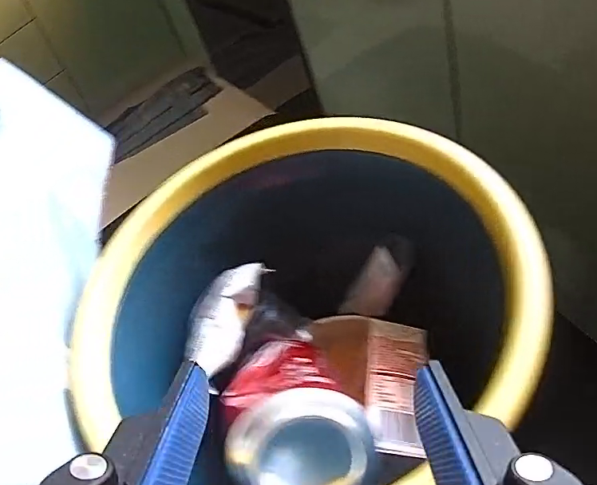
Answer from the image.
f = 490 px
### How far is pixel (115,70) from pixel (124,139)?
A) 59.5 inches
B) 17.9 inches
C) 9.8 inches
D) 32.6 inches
C) 9.8 inches

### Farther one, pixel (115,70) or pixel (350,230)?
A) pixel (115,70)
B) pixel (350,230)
A) pixel (115,70)

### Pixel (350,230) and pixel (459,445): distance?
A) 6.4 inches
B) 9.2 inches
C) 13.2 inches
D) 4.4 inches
B) 9.2 inches

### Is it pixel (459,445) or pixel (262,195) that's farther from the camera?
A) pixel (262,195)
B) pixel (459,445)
A) pixel (262,195)

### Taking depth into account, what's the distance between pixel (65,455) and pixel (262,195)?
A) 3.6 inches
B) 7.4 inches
B) 7.4 inches

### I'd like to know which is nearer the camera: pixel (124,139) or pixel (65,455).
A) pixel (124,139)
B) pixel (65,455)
B) pixel (65,455)

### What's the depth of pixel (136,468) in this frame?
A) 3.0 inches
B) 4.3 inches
A) 3.0 inches

